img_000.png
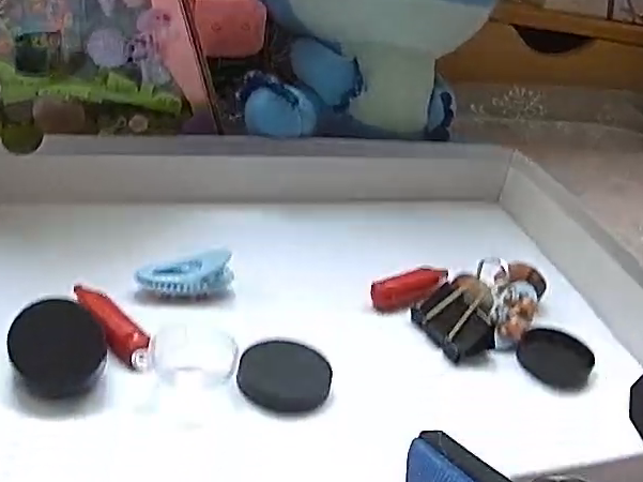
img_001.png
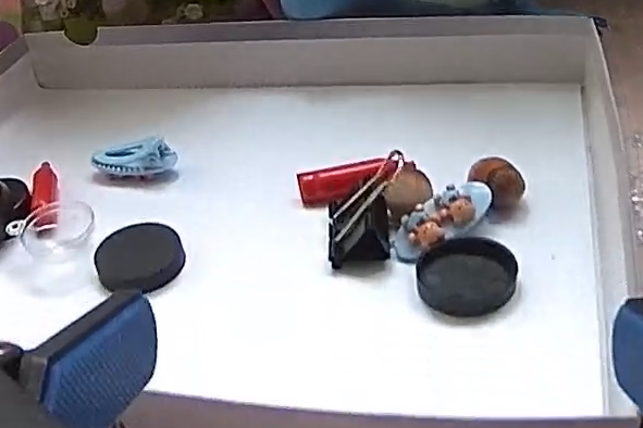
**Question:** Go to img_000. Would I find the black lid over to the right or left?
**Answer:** left

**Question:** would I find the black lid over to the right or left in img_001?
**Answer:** right

